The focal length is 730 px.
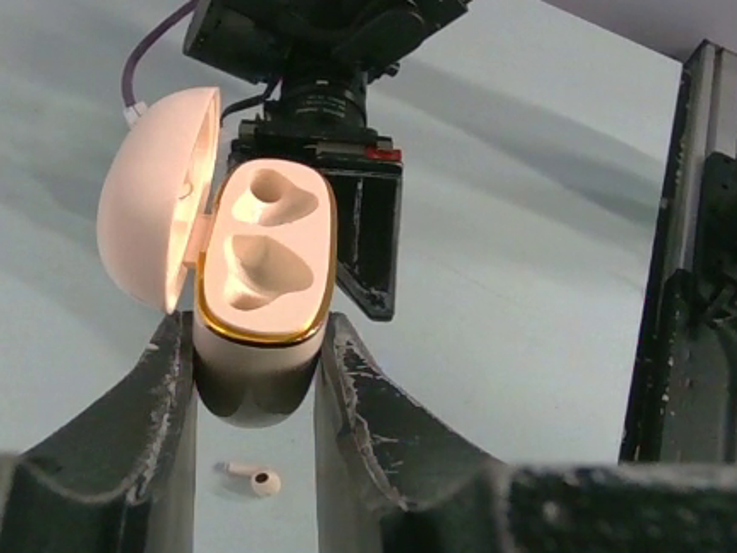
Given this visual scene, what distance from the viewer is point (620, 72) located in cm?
78.2

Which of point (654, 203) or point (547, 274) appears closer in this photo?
point (547, 274)

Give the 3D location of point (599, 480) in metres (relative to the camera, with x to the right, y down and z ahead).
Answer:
(0.011, 0.010, 0.039)

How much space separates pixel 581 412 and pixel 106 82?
42.4cm

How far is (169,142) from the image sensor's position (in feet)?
0.406

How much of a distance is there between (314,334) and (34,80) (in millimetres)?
508

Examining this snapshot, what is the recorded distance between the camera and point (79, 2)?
603 mm

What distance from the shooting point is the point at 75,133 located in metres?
0.515

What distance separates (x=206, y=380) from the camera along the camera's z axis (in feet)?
0.411

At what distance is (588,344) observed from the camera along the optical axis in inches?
21.47

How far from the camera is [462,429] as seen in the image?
46.9 centimetres

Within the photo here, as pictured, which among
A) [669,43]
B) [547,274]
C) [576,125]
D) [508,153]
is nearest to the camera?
[547,274]

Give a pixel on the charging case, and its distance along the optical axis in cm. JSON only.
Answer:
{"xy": [262, 273], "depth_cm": 13.1}

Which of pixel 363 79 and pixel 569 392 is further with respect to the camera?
pixel 569 392

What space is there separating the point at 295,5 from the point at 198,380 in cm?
35.6

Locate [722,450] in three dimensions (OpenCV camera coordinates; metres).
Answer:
(0.229, 0.113, 0.519)

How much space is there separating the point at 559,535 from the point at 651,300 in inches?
23.52

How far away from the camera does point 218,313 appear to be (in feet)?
0.383
